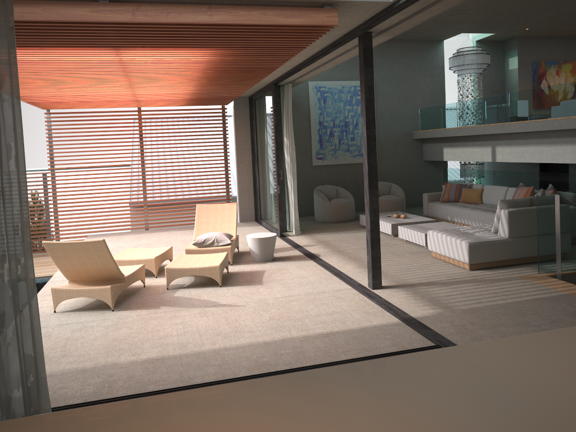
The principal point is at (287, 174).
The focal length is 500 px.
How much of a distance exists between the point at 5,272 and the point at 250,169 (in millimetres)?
8786

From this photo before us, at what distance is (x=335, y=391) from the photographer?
1.58 meters

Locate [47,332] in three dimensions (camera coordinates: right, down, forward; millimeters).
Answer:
(-2369, 1561, 4898)

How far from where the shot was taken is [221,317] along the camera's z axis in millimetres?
5101

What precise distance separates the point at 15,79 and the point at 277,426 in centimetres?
259

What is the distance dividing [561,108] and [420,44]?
5.15m

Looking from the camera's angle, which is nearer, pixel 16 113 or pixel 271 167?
pixel 16 113

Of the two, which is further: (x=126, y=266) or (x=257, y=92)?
(x=257, y=92)

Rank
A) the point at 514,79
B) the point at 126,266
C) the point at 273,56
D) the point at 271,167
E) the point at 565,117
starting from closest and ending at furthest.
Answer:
the point at 273,56 → the point at 126,266 → the point at 565,117 → the point at 271,167 → the point at 514,79

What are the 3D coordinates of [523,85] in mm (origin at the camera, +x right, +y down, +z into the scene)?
(6202, -2326, 13065)

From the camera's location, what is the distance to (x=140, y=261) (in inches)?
270

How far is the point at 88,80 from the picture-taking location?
6953 millimetres

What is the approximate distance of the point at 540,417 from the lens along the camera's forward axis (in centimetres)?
138

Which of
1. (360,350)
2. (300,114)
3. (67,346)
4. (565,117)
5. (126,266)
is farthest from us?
(300,114)

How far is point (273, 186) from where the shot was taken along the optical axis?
9.88 m

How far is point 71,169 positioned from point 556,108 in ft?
54.3

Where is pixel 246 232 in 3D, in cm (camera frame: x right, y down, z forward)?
(-88, 121, 1039)

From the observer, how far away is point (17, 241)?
10.2 ft

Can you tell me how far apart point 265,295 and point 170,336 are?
4.67 ft

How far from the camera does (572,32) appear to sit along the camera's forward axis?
501 inches

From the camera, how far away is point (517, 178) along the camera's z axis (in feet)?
33.9

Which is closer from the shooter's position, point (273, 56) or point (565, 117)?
point (273, 56)

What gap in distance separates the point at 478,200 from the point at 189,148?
34.5ft
